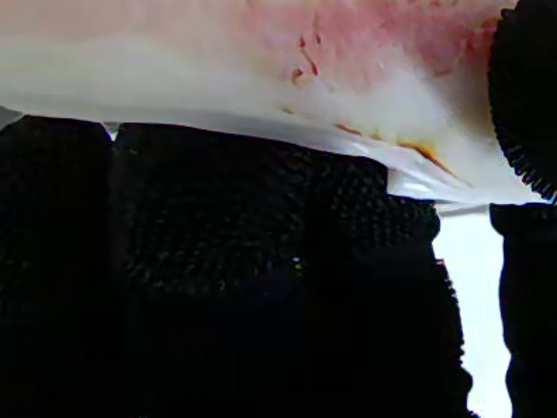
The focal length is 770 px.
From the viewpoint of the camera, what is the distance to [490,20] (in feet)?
0.323

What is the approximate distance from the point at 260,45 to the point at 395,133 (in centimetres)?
2.0

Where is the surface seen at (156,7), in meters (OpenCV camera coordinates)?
(-0.013, -0.022, 0.089)

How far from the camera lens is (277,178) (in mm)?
98

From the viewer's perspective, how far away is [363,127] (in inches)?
3.74

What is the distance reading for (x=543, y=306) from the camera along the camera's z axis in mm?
115

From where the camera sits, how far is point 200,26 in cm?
9.0

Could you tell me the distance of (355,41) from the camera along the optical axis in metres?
0.095

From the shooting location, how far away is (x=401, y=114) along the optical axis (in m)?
0.096

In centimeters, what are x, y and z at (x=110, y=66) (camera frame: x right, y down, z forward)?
(-1.7, -1.6, 8.9)

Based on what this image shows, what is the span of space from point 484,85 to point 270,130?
29 mm

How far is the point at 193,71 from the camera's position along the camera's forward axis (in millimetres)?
90

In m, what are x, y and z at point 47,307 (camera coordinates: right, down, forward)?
(-0.028, 0.012, 0.109)

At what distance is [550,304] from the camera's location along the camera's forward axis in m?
0.114
